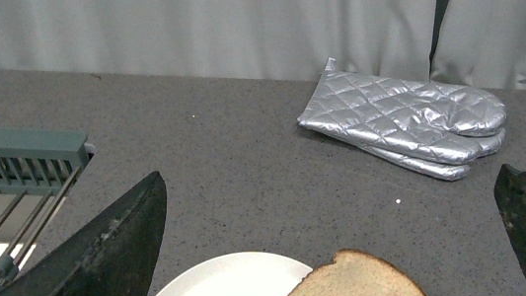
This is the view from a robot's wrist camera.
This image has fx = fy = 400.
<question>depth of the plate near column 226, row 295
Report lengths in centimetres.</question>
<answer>Approximately 34.3 centimetres.</answer>
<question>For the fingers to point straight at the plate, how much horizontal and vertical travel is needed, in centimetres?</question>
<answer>Approximately 6.5 centimetres to the left and 24.6 centimetres down.</answer>
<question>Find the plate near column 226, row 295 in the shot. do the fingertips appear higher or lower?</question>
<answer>The fingertips are higher in the shot.</answer>
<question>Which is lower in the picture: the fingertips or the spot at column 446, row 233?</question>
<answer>The spot at column 446, row 233 is lower in the picture.</answer>
